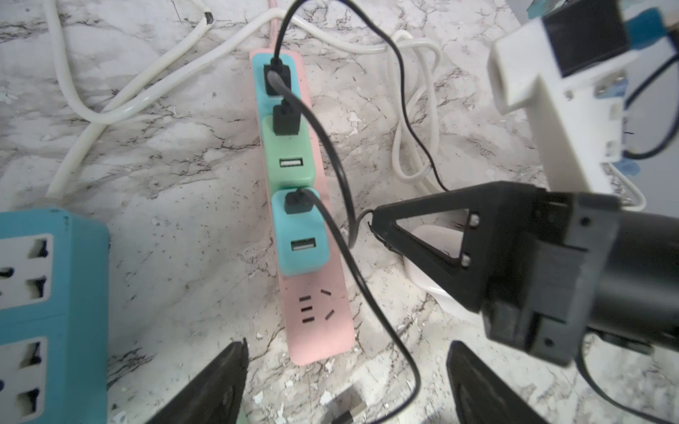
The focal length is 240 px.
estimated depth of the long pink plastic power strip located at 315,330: 15 cm
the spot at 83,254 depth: 14 cm
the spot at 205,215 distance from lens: 18 cm
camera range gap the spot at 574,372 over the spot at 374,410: 5 cm
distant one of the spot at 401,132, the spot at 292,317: the spot at 401,132
